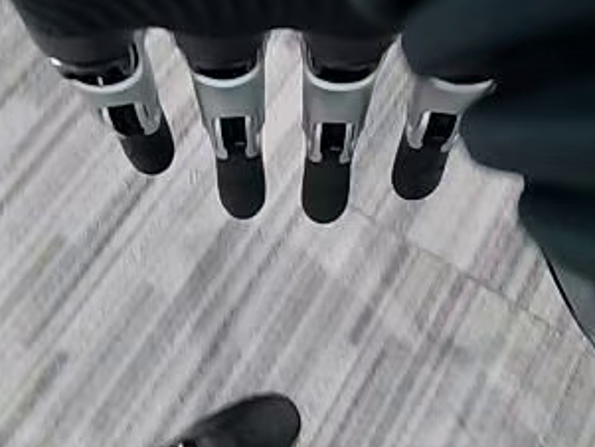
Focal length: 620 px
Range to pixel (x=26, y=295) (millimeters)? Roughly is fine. about 525 mm
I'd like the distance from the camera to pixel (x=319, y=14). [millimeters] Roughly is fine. about 75 mm
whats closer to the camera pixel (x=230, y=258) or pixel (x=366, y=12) pixel (x=366, y=12)
